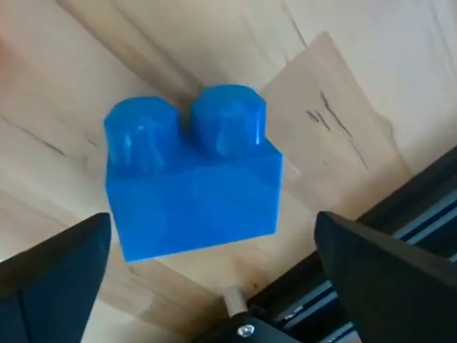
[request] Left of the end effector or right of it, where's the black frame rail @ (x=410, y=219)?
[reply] right
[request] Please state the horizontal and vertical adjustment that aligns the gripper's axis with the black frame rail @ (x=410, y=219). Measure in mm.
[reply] 117 mm right and 29 mm down
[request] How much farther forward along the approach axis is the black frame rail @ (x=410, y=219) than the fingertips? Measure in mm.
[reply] roughly 56 mm
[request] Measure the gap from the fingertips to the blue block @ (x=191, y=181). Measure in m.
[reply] roughly 0.018 m
